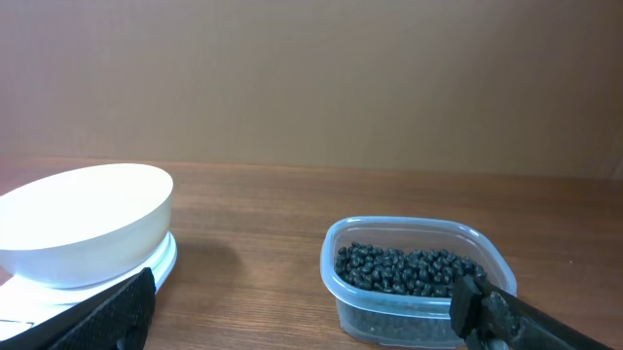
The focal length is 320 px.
* **lateral gap from the fingertips to the white scale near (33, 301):** 0.26 m left
* **the bowl near (85, 219) left/right of gripper:** left
